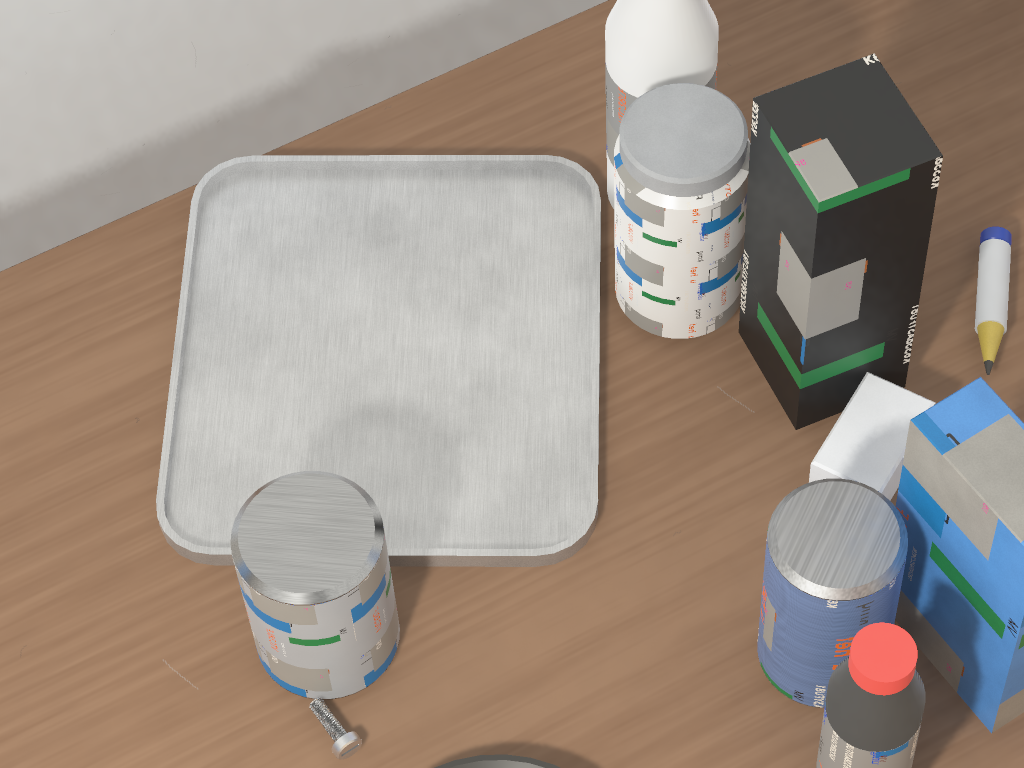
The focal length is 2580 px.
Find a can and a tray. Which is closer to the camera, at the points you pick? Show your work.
Can: pixel (826, 581), depth ≈ 120.0 cm
Tray: pixel (392, 351), depth ≈ 142.3 cm
Depths: 120.0 < 142.3
Closer: can
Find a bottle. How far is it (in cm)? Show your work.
Position in the image: (873, 703)
Opposite edges: (827, 691), (924, 705)
Size in the image = √((924 - 827)² + (705 - 691)²) = 98 px
Physical size ≈ 4.4 cm
Depth = focal length × physical size / size in the image = 2580 × 4.4 / 98 = 115.8 cm
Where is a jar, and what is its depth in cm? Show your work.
Position in the image: (680, 210)
Opposite edges: (614, 211), (745, 211)
Size in the image = 745 - 614 = 131 px
Physical size ≈ 6.9 cm
Depth = focal length × physical size / size in the image = 2580 × 6.9 / 131 = 135.9 cm
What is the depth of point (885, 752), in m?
1.20
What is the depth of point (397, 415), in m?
1.40
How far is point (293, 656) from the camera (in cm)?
127.1
